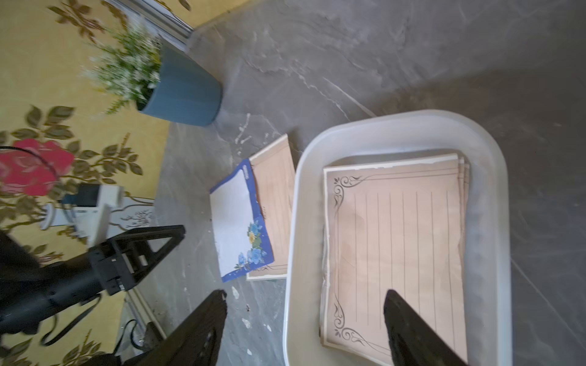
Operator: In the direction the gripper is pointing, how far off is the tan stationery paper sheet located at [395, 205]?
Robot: Approximately 11.7 centimeters.
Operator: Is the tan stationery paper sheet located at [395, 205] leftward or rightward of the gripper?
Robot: Right, as far as I can tell.
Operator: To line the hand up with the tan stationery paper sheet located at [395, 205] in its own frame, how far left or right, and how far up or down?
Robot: Shift 9.6 centimeters to the right and 2.3 centimeters down.
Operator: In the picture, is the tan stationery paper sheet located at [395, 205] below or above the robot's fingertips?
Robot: The tan stationery paper sheet located at [395, 205] appears above the robot's fingertips in the picture.
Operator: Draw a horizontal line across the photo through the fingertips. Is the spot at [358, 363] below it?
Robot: Yes.
